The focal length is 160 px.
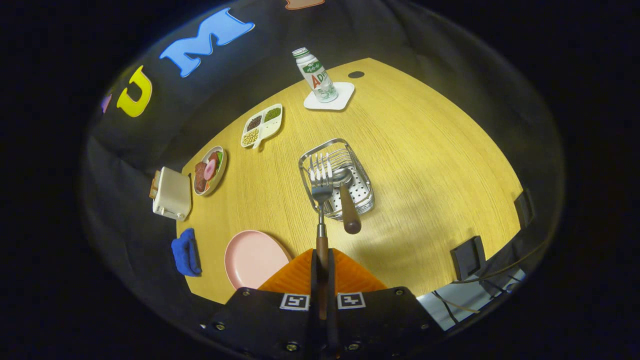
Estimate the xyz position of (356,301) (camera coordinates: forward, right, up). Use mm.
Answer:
(61, 16, -65)

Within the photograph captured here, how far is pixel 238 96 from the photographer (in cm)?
49.9

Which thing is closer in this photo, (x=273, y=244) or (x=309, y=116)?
(x=273, y=244)

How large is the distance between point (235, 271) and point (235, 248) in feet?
0.226

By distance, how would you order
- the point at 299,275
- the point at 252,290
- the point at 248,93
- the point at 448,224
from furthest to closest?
the point at 248,93, the point at 448,224, the point at 299,275, the point at 252,290

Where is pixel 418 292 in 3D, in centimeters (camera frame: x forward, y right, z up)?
(17.6, 15.3, -19.6)

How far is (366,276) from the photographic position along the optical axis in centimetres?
9.3

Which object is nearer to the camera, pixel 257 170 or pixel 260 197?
pixel 260 197

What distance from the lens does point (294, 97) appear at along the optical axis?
0.472 meters

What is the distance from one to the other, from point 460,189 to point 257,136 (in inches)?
20.36

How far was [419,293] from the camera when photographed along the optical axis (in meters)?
0.174

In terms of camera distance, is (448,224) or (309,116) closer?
(448,224)

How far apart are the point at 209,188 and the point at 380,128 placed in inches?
19.85

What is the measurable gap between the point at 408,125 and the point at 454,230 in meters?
0.248

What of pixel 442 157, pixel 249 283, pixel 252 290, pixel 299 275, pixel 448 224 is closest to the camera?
pixel 252 290

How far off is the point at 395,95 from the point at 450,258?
0.423 m

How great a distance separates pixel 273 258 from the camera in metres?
0.280

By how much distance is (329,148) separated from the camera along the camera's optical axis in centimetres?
33.4

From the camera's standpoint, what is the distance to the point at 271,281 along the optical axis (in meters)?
0.086

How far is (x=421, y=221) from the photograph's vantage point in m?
0.218

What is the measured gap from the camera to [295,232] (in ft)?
0.959

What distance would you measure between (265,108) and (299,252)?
0.565 m

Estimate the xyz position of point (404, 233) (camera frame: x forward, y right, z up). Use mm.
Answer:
(223, 124, -83)
